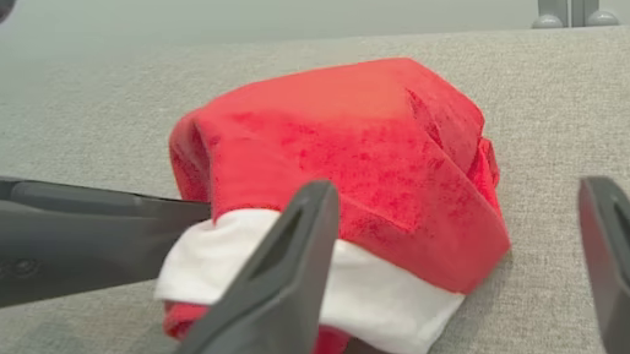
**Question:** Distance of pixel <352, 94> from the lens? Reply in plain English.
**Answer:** Pixel <352, 94> lies at roughly 22.0 cm from the camera.

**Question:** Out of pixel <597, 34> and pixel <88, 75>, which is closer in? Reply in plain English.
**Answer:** Of pixel <597, 34> and pixel <88, 75>, the lower depth value goes to pixel <597, 34>.

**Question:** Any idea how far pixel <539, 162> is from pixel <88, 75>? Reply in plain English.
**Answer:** The direct distance between pixel <539, 162> and pixel <88, 75> works out to 40.9 cm.

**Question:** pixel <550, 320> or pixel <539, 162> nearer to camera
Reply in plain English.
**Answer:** Out of pixel <550, 320> and pixel <539, 162>, closest to the camera is pixel <550, 320>.

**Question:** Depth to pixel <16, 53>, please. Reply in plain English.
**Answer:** The range from the camera to pixel <16, 53> is 107.6 cm.

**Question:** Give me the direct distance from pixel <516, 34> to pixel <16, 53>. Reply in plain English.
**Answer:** Going straight from pixel <516, 34> to pixel <16, 53> covers 89.7 cm.

